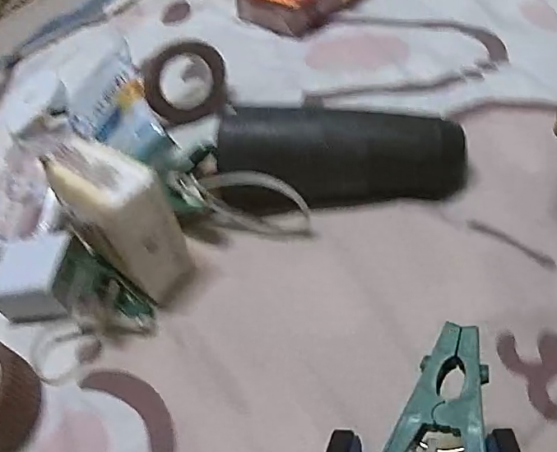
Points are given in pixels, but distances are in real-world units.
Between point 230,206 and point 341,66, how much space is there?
0.405 ft

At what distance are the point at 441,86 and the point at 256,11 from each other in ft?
0.47

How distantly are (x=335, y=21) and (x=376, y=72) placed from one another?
7.3 centimetres

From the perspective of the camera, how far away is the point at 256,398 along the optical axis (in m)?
0.17

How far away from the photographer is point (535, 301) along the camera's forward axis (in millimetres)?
169

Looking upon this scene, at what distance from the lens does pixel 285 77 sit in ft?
0.96

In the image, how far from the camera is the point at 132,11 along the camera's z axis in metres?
0.37

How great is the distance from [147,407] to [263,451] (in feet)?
0.17

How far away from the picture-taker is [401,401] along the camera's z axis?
157mm

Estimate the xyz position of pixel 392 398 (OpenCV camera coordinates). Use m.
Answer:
(0.037, 0.058, 0.159)

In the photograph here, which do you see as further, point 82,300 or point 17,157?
point 17,157

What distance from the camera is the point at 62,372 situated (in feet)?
0.67

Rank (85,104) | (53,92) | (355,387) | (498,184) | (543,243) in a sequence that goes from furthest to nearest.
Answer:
(53,92) > (85,104) > (498,184) > (543,243) > (355,387)

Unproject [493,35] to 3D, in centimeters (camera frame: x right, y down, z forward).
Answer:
(13.0, -13.0, 29.4)

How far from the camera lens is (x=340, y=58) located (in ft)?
0.98

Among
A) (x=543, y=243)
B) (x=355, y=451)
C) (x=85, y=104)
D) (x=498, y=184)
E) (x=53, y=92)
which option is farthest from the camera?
(x=53, y=92)

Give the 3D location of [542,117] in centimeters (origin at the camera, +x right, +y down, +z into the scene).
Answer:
(13.4, -6.2, 23.7)

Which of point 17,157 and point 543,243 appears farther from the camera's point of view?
point 17,157

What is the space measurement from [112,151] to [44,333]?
9.1 cm

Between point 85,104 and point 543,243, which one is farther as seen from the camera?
point 85,104

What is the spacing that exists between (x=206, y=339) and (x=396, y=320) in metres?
0.07

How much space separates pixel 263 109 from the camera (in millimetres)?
223

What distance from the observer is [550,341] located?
15.7 centimetres
